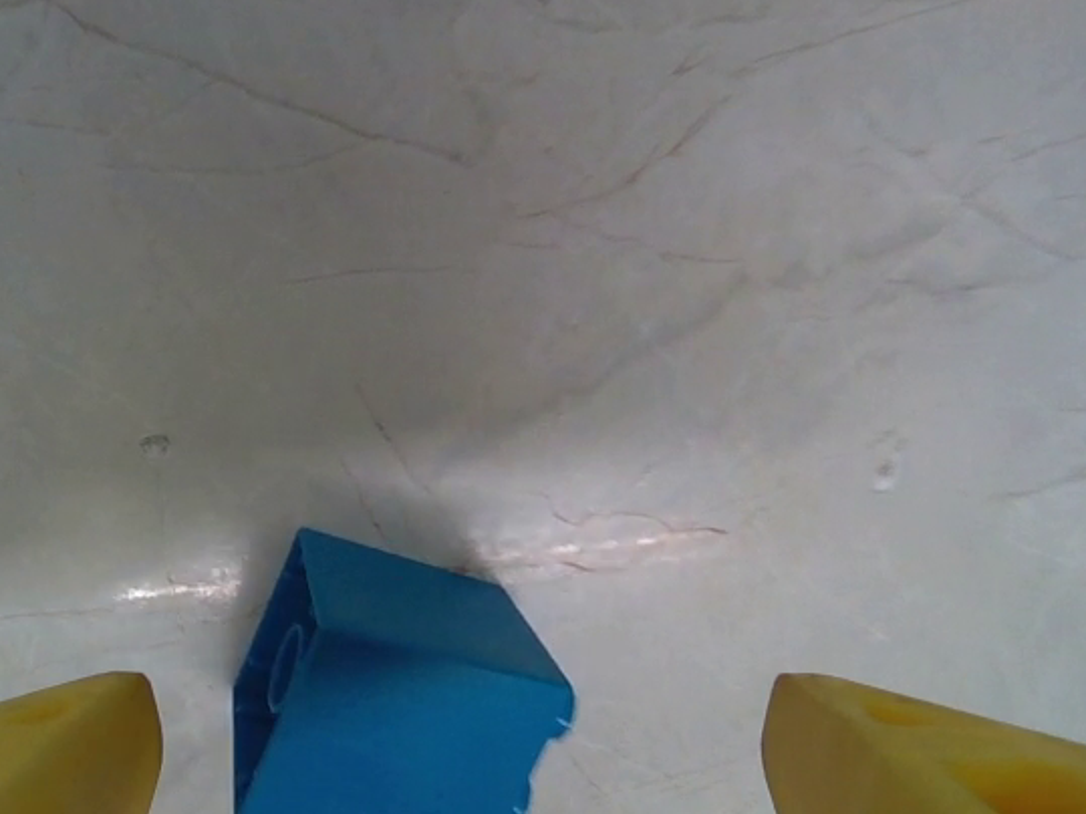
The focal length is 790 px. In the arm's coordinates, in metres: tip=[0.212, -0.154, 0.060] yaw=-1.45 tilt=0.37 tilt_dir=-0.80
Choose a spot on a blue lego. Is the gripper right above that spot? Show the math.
Blue lego: at (401, 702)
Spot straight below the gripper: (435, 667)
Offset right in the picture ≈ -0.005 m
Offset up in the picture ≈ -0.004 m
Picture right, in the arm's axes = (cos(yaw), sin(yaw)) = (cos(-1.45), sin(-1.45)) = (0.121, -0.993)
Picture up, in the arm's axes = (-sin(yaw), cos(yaw)) = (0.993, 0.121)
Move = offset right × picture right + offset up × picture up = -0.005 × (0.121, -0.993) + (-0.004) × (0.993, 0.121) = (-0.005, 0.004) m
New position = tip + move = (0.212, -0.154) + (-0.005, 0.004) = (0.207, -0.150) m
Length of the move = √((-0.005)² + 0.004²) = 0.006 m
Lined up (within 0.02 m)? 0.006 < 0.02, so yes
